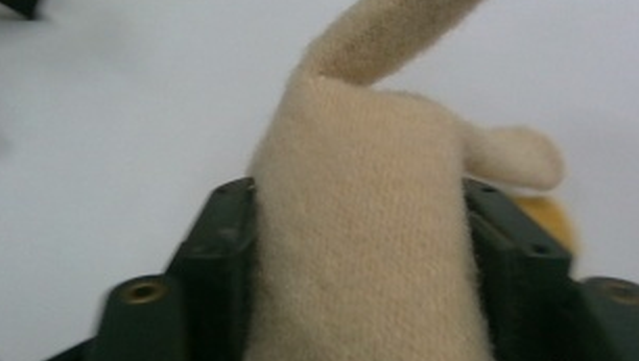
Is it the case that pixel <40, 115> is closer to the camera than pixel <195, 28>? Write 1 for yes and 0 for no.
1
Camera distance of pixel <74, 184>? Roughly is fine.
About 0.19 metres.
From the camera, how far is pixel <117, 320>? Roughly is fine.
About 0.06 metres.
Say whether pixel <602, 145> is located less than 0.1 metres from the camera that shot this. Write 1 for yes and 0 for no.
0
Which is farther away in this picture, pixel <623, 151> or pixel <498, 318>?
Pixel <623, 151>.
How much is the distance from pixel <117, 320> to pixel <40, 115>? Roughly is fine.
About 0.19 metres.
